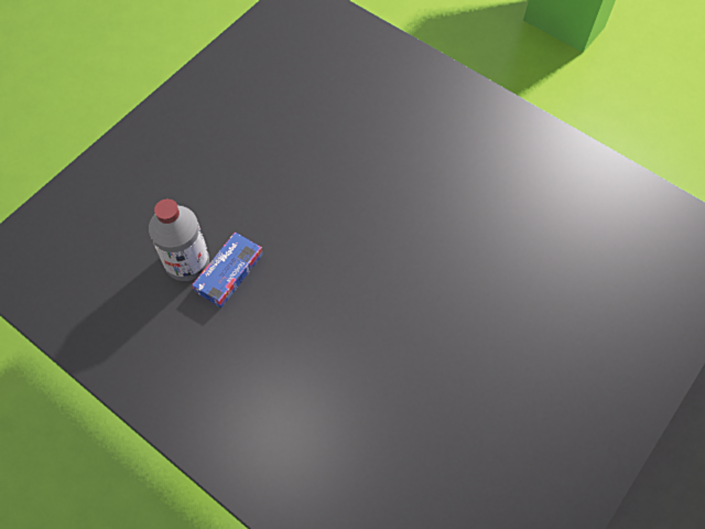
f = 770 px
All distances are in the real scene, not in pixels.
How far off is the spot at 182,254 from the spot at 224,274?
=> 7.4 cm.
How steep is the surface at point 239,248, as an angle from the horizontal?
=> 0°.
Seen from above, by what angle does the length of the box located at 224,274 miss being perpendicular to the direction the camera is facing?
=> 58°.
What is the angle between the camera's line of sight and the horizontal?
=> 62°.
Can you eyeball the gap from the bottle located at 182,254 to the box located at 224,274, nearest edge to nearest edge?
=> 0.8 cm.
